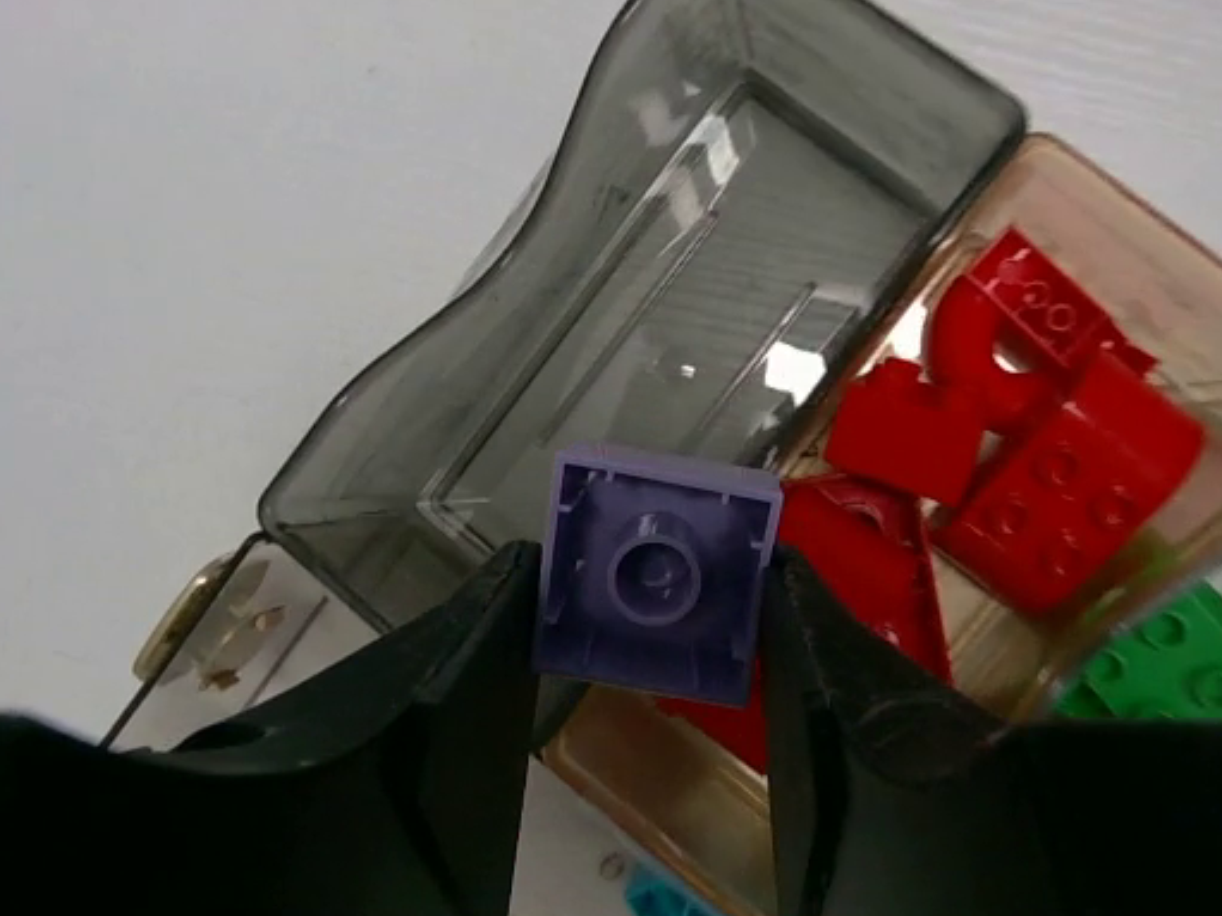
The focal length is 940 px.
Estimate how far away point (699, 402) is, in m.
0.250
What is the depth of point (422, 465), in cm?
24.6
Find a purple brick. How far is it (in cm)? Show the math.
Position in the image: (658, 546)
Endpoints: (636, 687), (672, 458)
Size in the image = √((672 − 636)² + (687 − 458)²) = 232 px
Actual size ≈ 3.4 cm
Distance = focal length × actual size ÷ size in the image = 940 × 3.4 ÷ 232 = 13.8 cm
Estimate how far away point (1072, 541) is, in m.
0.209
